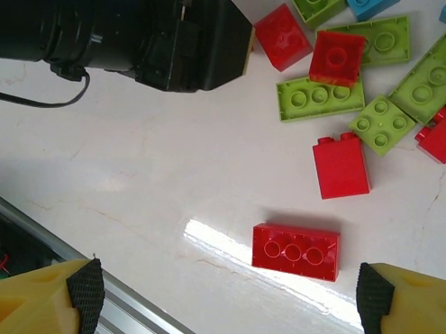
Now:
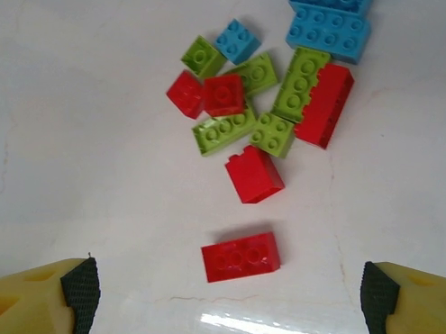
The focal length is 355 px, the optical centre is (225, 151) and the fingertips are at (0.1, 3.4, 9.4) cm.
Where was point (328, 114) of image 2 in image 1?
out of view
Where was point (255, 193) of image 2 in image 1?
[340, 190]
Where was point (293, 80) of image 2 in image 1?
[431, 66]
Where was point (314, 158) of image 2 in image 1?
[420, 168]
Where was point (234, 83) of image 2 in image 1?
[357, 48]
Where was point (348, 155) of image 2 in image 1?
out of view
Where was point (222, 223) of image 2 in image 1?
[281, 203]
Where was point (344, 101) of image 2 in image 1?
out of view
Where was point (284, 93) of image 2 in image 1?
[412, 78]
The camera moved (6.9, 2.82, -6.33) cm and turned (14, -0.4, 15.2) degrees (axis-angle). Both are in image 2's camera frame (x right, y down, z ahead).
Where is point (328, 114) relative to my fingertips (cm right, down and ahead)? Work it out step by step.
In image 1: out of view, so can't triangulate
Depth: about 27.2 cm
Right of the camera = (x - centre x) * depth / focal length = (328 - 225) * 27.2 / 355 = 7.9 cm
Down from the camera = (y - centre y) * depth / focal length = (114 - 151) * 27.2 / 355 = -2.8 cm
Offset = (right, down, depth) - fingertips = (7.9, -2.8, 27.2) - (0.1, 3.4, 9.4) = (7.8, -6.2, 17.8) cm
Between the fingers? no
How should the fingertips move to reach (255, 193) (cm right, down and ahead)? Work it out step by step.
In image 1: (340, 190)
Lens distortion: small
Corrected for the turn = (340, 190) rotated by (-14, 0.4, -15.2) degrees = (367, 247)
Disparity in x = 367 - 255 = 112 px
Pixels from centre = 367 - 225 = 142 px
Depth = (focal length * move right - pixels from centre * move ahead) / disparity = (355 * 6.9 - 142 * (-6.33)) / 112 = (2449.5 - (-898.86)) / 112 = 3348.36 / 112 = 29.9 cm
Right of the camera = (x - centre x) * depth / focal length = (255 - 225) * 29.9 / 355 = 2.5 cm
Down from the camera = (y - centre y) * depth / focal length = (193 - 151) * 29.9 / 355 = 3.5 cm
Offset = (right, down, depth) - fingertips = (2.5, 3.5, 29.9) - (0.1, 3.4, 9.4) = (2.4, 0.1, 20.5) cm
Between the fingers? no
